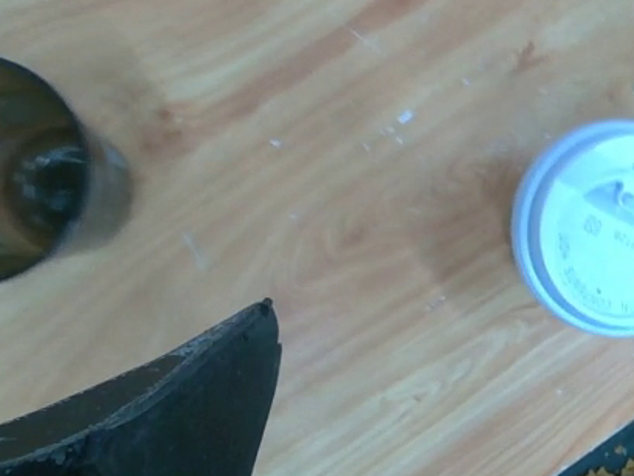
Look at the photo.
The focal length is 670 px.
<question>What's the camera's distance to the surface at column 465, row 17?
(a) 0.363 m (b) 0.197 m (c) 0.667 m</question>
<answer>(a)</answer>
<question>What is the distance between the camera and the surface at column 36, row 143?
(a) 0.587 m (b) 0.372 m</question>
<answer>(b)</answer>
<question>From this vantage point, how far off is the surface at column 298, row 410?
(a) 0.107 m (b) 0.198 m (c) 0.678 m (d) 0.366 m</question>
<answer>(d)</answer>
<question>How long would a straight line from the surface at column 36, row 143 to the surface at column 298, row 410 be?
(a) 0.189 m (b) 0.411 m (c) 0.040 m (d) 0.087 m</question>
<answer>(a)</answer>
